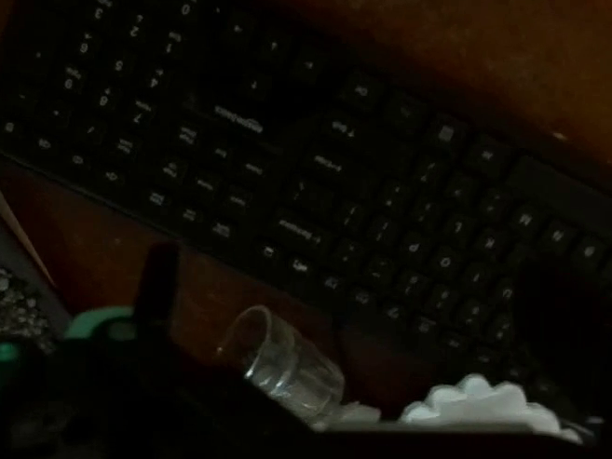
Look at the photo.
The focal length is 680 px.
### Find the depth of the surface at 552,414. Report lengths in metres. Return JSON.
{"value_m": 0.387}

### Guess how far the surface at 204,230 is from the lens. Report lengths in metres. Return JSON.
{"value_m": 0.359}

### Please report the distance between the lens and the surface at 481,415. Report lengths in metres. Return JSON.
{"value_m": 0.402}

### Based on this photo, what's the distance between the surface at 29,265 and the surface at 129,229? Report lengths in metres. Return JSON.
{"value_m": 0.060}

### How far off is the surface at 397,350 from whoever took this picture? Report lengths in metres. Return JSON.
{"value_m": 0.414}

